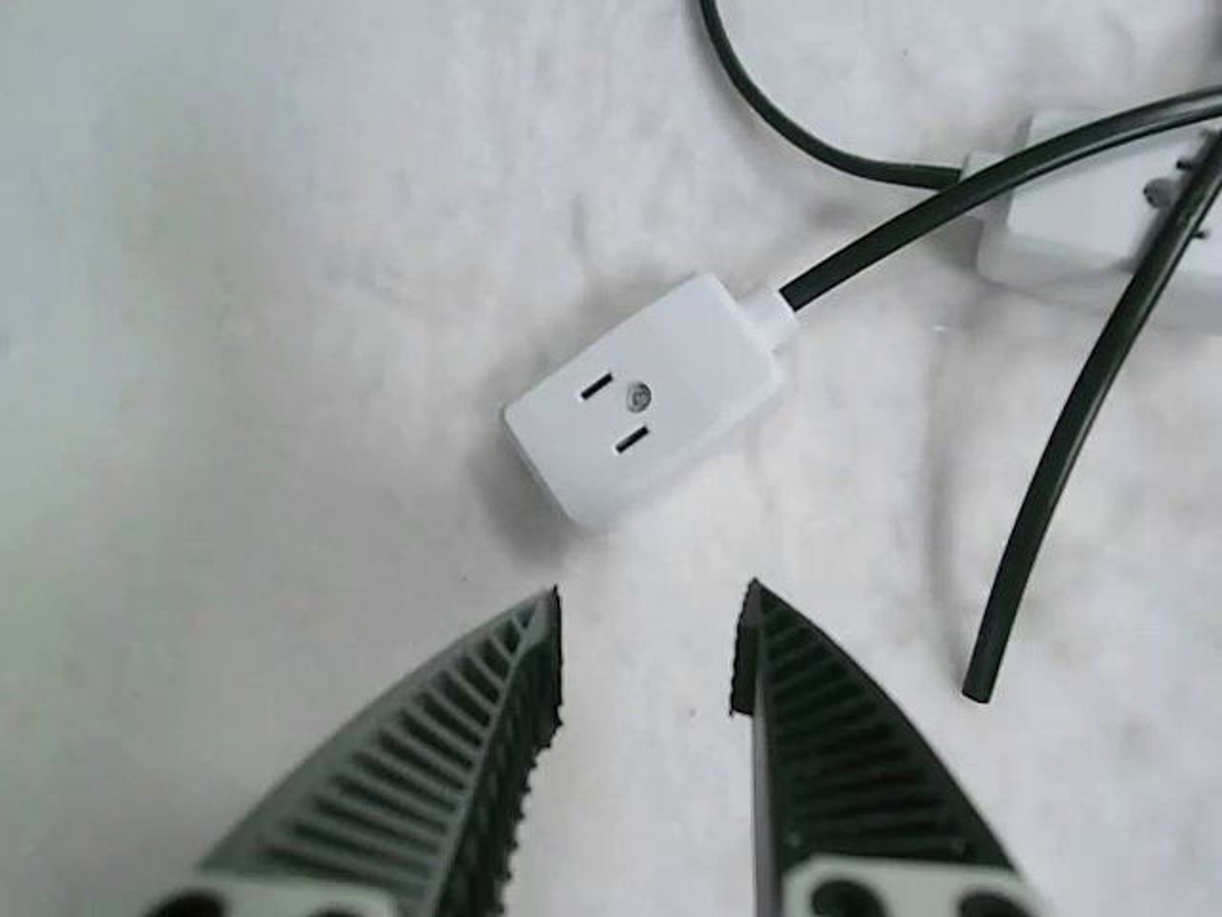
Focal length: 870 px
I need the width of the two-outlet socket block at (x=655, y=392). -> 2.5 cm
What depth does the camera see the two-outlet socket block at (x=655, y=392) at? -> 14.0 cm
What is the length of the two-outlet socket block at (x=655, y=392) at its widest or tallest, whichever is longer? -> 4.9 cm
